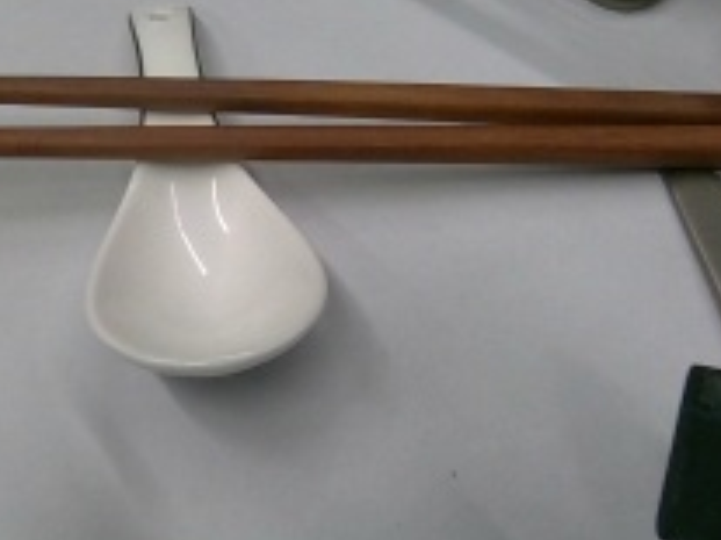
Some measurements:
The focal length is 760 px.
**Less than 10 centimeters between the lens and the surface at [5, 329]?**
no

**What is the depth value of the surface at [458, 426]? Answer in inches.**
5.3 inches

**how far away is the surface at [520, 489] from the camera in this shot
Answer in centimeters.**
12.7 centimeters

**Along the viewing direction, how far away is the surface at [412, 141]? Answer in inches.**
6.3 inches

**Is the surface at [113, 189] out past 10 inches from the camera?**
no

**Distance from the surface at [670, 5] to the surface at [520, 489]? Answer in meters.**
0.141 meters

